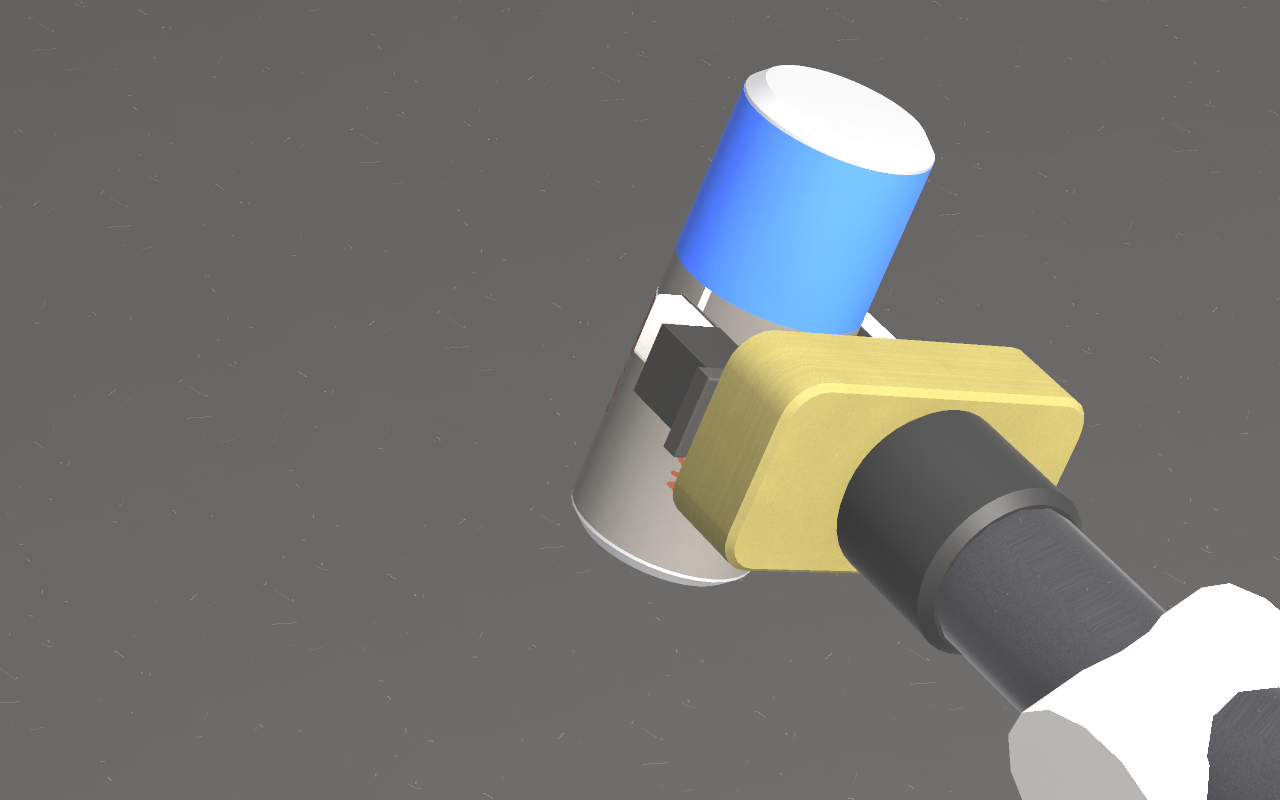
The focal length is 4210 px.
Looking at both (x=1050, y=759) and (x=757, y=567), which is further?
(x=757, y=567)

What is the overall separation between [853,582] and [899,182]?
4.031 ft

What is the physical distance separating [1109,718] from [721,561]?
7.19 inches

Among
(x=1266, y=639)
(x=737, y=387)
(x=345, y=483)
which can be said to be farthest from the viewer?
(x=345, y=483)

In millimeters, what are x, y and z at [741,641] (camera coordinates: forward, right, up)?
(2262, 55, -130)

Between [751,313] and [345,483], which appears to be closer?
[751,313]

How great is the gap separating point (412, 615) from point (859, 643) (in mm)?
241

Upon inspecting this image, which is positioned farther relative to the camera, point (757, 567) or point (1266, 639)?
point (757, 567)

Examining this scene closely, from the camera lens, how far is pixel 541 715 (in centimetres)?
222.6

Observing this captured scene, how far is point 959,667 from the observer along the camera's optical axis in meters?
2.26

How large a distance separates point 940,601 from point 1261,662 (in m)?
0.09

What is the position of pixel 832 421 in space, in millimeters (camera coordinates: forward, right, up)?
(1031, 47, -5)

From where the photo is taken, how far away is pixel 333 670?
7.353 ft

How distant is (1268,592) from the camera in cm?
229.6

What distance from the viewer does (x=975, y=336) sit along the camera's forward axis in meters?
2.41

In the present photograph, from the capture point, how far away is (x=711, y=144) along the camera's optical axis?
8.204ft

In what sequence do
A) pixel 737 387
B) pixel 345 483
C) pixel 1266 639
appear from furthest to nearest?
pixel 345 483, pixel 737 387, pixel 1266 639

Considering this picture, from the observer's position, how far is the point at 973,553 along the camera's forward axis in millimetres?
1015

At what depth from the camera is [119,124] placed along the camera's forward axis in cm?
249.5

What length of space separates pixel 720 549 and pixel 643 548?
7.2 centimetres

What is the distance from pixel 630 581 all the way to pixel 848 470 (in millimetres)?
1246

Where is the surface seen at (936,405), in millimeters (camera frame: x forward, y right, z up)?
(1049, 74, -1)

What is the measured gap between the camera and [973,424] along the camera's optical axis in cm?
104.5
